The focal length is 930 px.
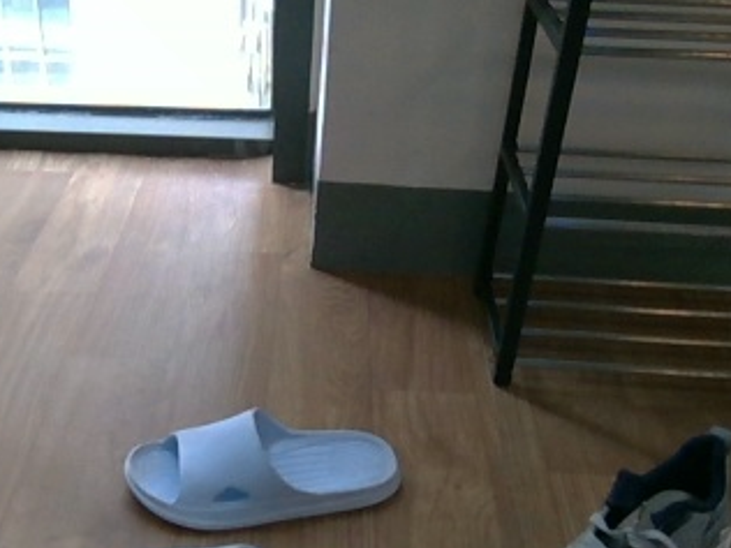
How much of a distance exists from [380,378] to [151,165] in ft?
2.080

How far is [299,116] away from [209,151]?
0.196 m

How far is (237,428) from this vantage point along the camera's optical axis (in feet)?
2.490

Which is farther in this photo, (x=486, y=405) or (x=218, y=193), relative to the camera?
(x=218, y=193)

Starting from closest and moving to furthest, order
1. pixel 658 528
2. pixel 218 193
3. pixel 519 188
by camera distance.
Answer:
pixel 658 528
pixel 519 188
pixel 218 193

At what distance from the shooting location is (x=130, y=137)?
142.6 centimetres

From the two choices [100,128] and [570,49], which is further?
[100,128]

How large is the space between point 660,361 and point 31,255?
29.39 inches

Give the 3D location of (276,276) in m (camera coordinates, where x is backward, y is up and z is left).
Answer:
(-1.113, -0.003, 0.109)

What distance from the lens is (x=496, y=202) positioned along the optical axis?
1.052m

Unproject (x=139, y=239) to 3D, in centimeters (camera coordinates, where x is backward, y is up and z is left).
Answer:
(-118.3, 4.5, 29.4)

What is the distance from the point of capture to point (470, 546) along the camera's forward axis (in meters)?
0.749

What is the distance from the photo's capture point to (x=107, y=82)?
5.032 ft

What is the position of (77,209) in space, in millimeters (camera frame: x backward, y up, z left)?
(-1249, 90, 398)

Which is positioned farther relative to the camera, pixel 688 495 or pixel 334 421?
pixel 334 421

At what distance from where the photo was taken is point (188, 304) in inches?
41.23

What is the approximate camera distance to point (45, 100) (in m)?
1.553

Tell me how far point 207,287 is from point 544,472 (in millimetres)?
457

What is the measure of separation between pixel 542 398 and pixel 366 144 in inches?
13.41

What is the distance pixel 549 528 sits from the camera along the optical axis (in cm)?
77.3

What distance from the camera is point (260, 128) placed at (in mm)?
1472

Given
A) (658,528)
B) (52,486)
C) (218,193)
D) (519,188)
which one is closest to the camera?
(658,528)

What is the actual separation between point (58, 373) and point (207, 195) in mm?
457
